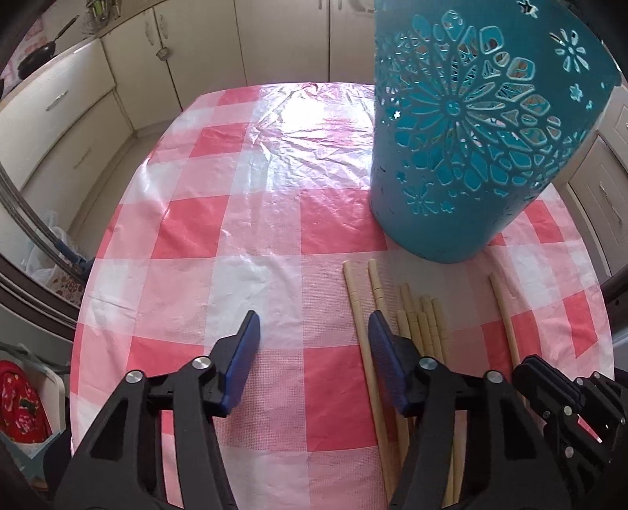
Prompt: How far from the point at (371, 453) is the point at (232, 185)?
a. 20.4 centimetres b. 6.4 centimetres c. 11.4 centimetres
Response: a

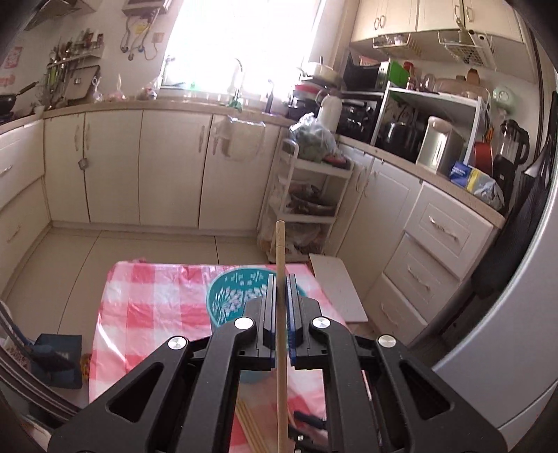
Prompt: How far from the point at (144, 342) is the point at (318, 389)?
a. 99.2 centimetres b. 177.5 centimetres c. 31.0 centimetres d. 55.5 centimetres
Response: c

